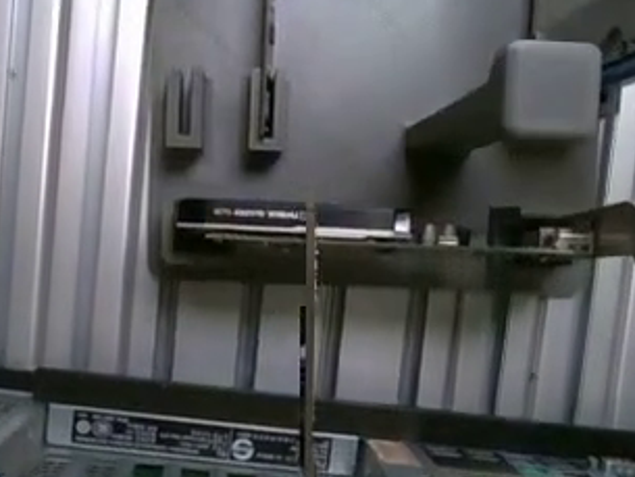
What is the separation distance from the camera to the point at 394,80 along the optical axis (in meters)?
0.388

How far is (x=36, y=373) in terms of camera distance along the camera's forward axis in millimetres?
360

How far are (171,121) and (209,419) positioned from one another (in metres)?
0.134

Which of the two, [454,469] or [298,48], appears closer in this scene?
[454,469]

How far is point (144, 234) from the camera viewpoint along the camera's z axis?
38.1 centimetres

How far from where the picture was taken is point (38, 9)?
376 millimetres

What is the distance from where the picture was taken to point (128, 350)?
37.9 cm

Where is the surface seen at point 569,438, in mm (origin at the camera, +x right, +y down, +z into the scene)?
(116, 93, 384)

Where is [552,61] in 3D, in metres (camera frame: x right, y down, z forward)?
(0.069, -0.051, 0.254)

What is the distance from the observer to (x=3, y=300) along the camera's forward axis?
14.68 inches

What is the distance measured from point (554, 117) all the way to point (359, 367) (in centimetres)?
17.6

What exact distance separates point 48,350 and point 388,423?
6.40 inches

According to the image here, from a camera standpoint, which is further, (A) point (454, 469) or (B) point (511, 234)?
(B) point (511, 234)

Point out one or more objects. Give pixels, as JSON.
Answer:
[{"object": "ram", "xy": [309, 350]}]

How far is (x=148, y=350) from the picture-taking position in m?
0.380

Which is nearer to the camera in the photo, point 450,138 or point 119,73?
point 450,138

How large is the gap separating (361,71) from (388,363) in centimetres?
13.6

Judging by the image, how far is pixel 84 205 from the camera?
37.8 cm
